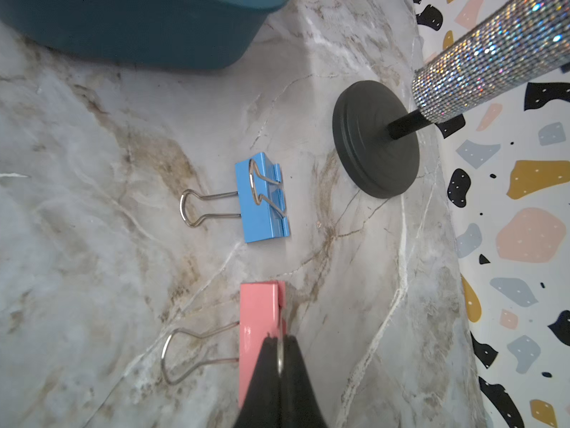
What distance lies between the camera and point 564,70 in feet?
0.845

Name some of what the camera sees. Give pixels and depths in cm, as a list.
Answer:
- blue clip (262, 197): 14.7 cm
- pink clip (262, 307): 10.8 cm

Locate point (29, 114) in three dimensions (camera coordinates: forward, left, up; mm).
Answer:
(115, 126, 46)

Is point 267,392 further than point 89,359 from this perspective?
No

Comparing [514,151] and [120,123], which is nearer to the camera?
[120,123]

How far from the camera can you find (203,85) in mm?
164

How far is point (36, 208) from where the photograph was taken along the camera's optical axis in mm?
111

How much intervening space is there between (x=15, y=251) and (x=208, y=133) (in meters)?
0.111

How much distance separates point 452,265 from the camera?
291 millimetres

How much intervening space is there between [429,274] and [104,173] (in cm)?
30.0

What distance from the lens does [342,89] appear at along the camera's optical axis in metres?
0.241

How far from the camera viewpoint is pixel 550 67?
11.9 centimetres

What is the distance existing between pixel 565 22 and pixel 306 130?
0.145m

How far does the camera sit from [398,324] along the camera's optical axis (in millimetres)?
226

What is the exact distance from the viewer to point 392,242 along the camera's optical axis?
0.240 m

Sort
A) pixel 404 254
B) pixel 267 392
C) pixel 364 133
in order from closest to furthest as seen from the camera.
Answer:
1. pixel 267 392
2. pixel 364 133
3. pixel 404 254

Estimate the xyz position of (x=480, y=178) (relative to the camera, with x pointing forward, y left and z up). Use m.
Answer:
(0.318, -0.256, 0.044)

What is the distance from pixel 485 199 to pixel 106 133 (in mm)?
401
